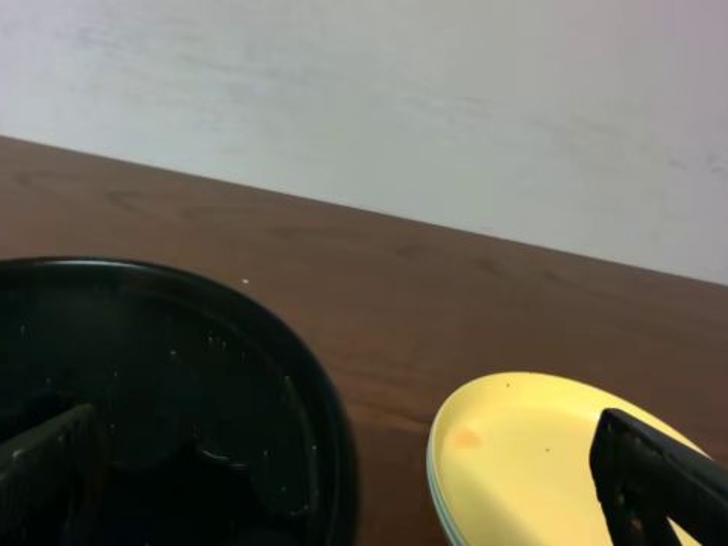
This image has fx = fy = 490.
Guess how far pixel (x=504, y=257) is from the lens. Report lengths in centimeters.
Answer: 56 centimeters
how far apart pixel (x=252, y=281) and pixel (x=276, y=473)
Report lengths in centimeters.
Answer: 20 centimeters
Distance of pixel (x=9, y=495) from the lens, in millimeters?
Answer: 66 millimeters
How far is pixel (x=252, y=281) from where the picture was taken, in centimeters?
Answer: 43 centimeters
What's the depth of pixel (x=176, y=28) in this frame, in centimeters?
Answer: 53 centimeters
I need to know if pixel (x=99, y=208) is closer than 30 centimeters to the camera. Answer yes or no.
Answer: No
